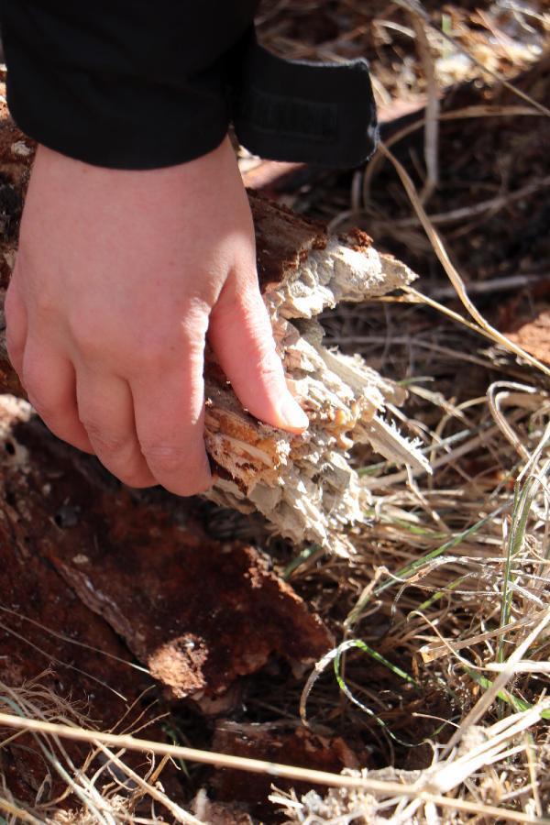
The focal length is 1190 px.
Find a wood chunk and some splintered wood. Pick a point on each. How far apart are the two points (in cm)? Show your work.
Wood chunk: at (278, 753), depth ≈ 48.9 cm
Splintered wood: at (316, 380), depth ≈ 47.9 cm
Offset across the image ≈ 15.4 cm
Depth offset = 48.9 - 47.9 = 1.0 cm
Straight-line distance = √(offset across the image² + depth offset²) = √(15.4² + 1.0²) = 15.4 cm
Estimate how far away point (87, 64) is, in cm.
39.6
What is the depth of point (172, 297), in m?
0.411
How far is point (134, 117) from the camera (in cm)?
40.3
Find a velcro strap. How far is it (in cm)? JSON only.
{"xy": [303, 109], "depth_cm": 44.4}
